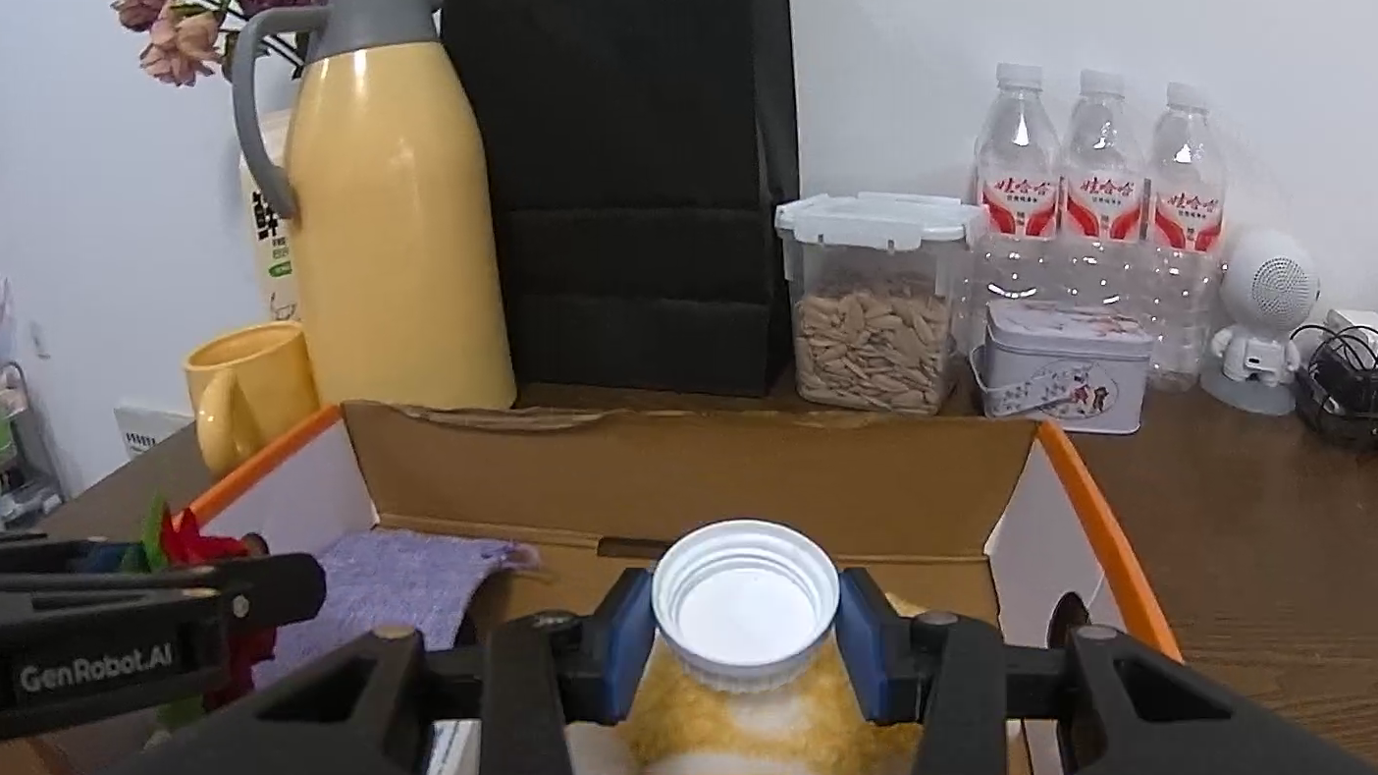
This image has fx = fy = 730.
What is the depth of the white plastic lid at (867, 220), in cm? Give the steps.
Physical size ≈ 12.5 cm
Opposite edges: (776, 214), (982, 228)
Size in pixels = √((982 − 776)² + (228 − 214)²) = 206 px
Depth = focal length × physical size / size in pixels = 730 × 12.5 / 206 = 44.3 cm
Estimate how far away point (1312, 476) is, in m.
0.360
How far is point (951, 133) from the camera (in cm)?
50.5
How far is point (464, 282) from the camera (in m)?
0.425
